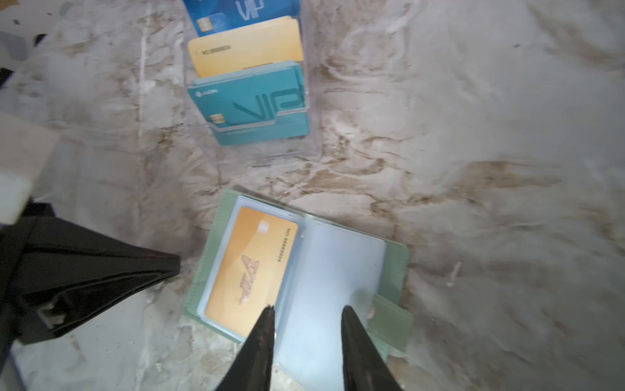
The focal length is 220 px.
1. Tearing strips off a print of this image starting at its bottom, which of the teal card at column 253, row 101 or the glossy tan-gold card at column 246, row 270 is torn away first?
The glossy tan-gold card
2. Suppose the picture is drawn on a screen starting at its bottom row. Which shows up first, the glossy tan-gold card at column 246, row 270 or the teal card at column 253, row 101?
The glossy tan-gold card
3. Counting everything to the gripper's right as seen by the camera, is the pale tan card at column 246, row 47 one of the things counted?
No
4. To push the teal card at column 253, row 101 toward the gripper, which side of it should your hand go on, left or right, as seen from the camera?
Left
